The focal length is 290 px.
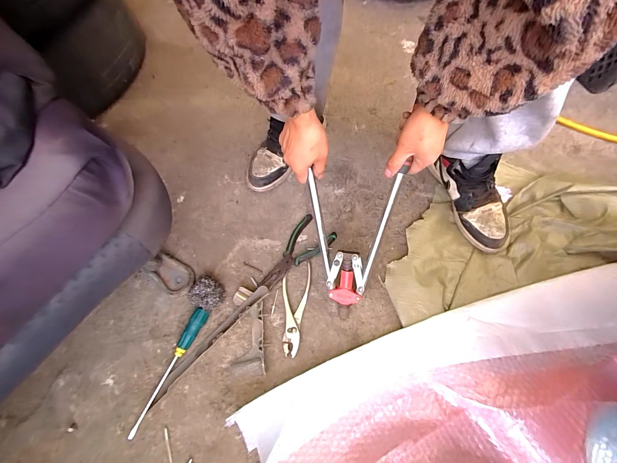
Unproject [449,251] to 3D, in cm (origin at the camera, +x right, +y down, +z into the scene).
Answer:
(29.3, 4.1, 59.8)

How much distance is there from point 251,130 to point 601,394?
33.73 inches

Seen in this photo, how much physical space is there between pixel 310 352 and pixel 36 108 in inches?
20.24

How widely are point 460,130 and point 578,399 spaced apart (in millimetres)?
449

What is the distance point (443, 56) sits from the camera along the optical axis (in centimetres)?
31.0

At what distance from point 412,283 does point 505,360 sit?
187 millimetres

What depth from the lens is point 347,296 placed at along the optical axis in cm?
53.2

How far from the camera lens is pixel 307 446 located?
45.0 centimetres

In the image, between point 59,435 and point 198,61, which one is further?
point 198,61

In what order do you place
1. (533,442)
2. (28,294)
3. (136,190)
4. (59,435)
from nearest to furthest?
(28,294)
(136,190)
(533,442)
(59,435)

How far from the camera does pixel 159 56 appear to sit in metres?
0.94

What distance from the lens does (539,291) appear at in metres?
0.54

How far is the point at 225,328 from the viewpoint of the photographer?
553mm

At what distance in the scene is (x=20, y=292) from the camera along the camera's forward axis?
27.6 cm

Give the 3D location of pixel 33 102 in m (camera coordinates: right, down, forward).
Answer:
(-0.283, -0.133, 0.296)

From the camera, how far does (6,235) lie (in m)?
0.25

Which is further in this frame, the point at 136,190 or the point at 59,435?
the point at 59,435

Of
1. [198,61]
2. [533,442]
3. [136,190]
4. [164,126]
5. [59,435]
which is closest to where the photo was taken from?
[136,190]

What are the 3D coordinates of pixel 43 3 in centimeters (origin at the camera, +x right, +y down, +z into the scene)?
(-55.0, -47.3, 59.8)

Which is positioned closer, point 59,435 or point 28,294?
point 28,294

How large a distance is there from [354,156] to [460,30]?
1.389 ft

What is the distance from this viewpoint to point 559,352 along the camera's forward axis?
0.48 metres

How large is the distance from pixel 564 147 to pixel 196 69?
1.04 meters
